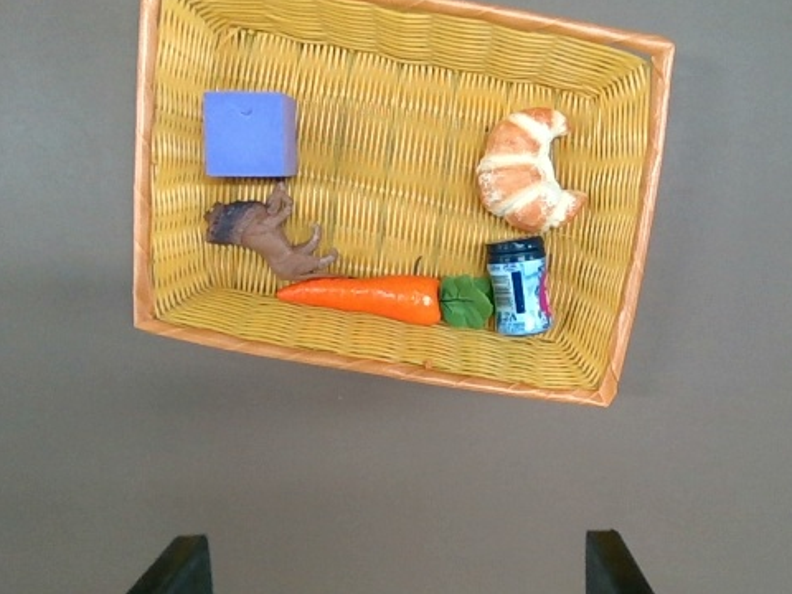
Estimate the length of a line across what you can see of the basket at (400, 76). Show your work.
Real span: about 38.9 cm
Opposite edges: (138, 142), (649, 225)
Apparent span = sqrt((649 - 138)^2 + (225 - 142)^2) = 518 px
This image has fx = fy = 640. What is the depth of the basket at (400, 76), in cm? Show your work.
Distance from the camera = focal length * real span / apparent span = 640 * 38.9 / 518 = 48.1 cm
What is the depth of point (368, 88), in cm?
52.7
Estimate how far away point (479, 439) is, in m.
0.585
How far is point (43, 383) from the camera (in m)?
0.580
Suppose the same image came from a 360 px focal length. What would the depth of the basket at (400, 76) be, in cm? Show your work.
Distance from the camera = focal length * real span / apparent span = 360 * 38.9 / 518 = 27.0 cm
